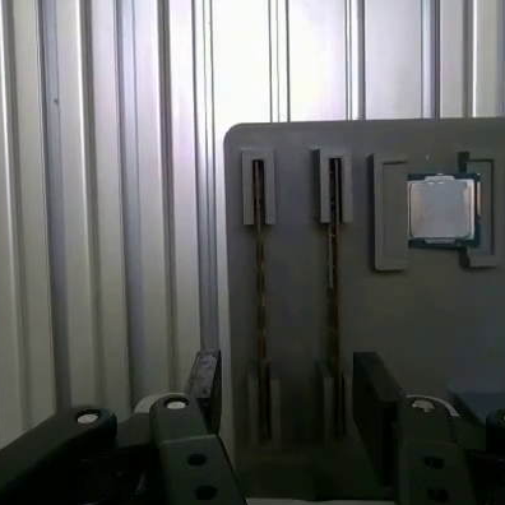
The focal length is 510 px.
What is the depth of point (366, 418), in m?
0.13
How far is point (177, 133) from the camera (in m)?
0.26
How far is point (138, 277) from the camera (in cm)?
26.3
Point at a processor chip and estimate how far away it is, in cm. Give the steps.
Pixel: (443, 200)
Edge pixels: (443, 175), (443, 245)
Size in pixels = 245 - 175 = 70 px
Actual size ≈ 3.5 cm
Distance = focal length * actual size / size in pixels = 510 * 3.5 / 70 = 25.5 cm
